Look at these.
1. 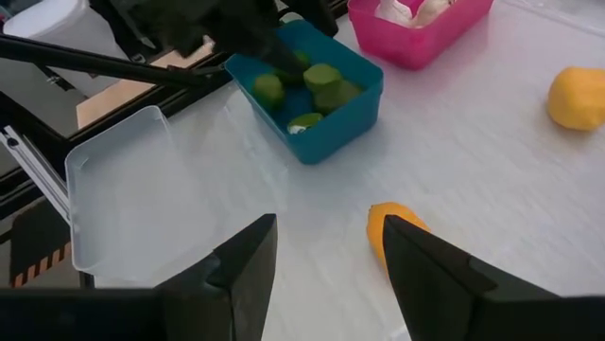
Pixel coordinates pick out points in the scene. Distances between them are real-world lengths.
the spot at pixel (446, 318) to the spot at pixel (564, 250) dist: 258 millimetres.
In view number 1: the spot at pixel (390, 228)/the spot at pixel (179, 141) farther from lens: The spot at pixel (179, 141).
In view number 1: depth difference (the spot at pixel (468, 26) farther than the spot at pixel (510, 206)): 134 millimetres.
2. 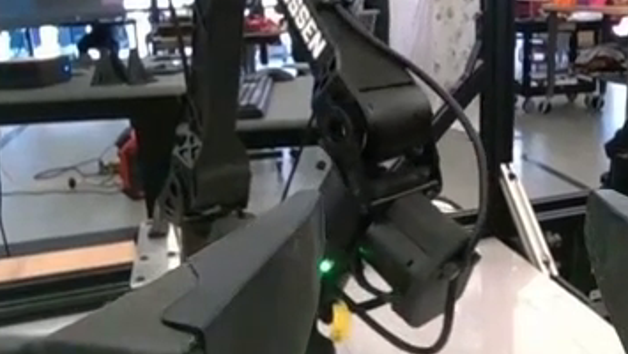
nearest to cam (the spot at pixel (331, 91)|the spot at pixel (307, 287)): The spot at pixel (307, 287).
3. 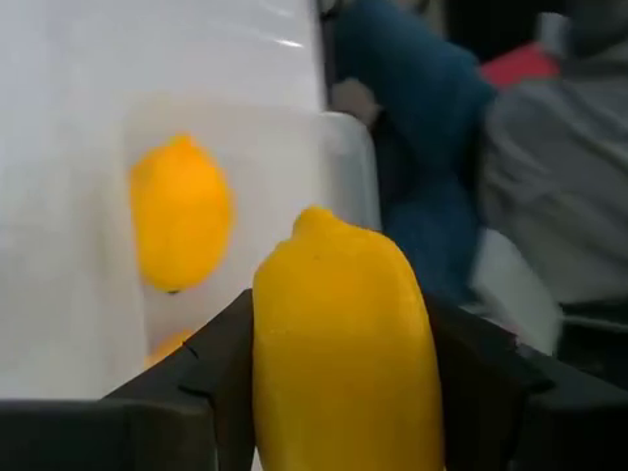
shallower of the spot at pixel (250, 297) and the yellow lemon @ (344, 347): The yellow lemon @ (344, 347).
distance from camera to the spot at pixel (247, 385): 78 millimetres.
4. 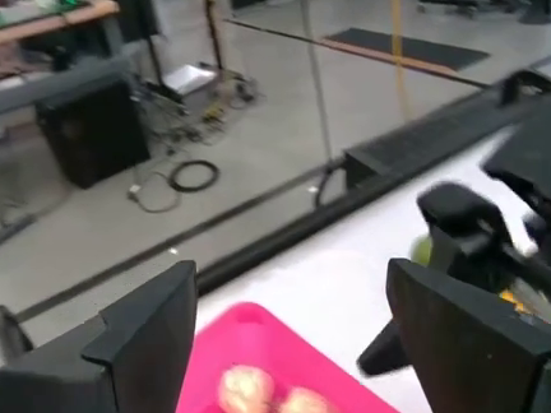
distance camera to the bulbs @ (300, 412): 265 millimetres.
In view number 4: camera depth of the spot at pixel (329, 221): 466 millimetres.
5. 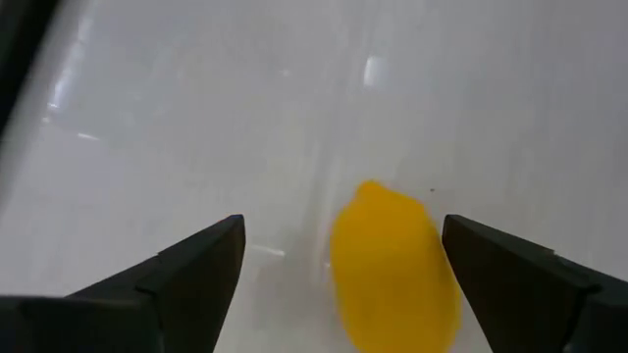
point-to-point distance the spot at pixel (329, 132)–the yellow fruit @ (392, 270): 75 millimetres.
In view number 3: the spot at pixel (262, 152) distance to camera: 272 millimetres.
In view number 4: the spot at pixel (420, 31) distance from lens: 3554 millimetres.
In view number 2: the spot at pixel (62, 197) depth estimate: 3413 millimetres.
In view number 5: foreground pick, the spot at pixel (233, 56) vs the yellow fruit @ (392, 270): The yellow fruit @ (392, 270).
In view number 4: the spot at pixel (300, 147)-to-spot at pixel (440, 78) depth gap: 493 millimetres.
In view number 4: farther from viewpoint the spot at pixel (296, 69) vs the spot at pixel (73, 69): The spot at pixel (296, 69).
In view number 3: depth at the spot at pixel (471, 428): 70 millimetres.
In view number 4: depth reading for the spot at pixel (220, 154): 2340 millimetres.
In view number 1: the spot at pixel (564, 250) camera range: 248 millimetres.
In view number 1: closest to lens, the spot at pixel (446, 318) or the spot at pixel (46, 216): The spot at pixel (446, 318).
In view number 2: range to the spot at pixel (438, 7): 4387 millimetres.
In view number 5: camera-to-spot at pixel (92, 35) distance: 195 millimetres.
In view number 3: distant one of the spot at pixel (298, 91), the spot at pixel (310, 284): The spot at pixel (298, 91).
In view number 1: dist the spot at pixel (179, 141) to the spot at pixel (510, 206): 408 millimetres.
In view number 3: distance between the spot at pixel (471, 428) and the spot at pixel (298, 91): 264 millimetres.
